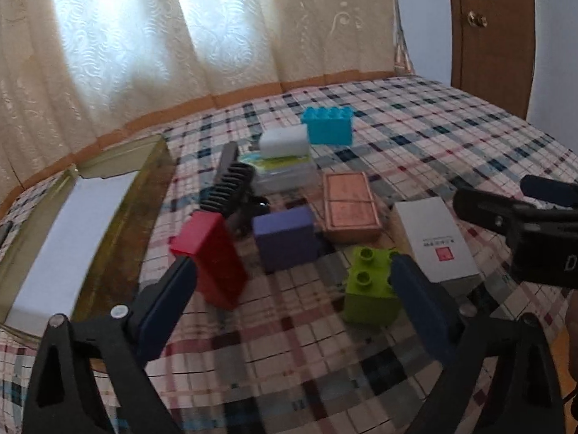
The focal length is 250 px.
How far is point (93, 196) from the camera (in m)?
0.29
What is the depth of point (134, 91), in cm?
43.6
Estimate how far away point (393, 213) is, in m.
0.19
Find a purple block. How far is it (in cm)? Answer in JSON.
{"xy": [288, 236], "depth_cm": 16.2}
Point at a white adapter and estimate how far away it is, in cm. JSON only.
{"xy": [284, 142], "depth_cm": 24.5}
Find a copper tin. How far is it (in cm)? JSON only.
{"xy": [350, 207], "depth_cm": 19.9}
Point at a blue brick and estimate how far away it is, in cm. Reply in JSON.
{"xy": [329, 128], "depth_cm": 30.3}
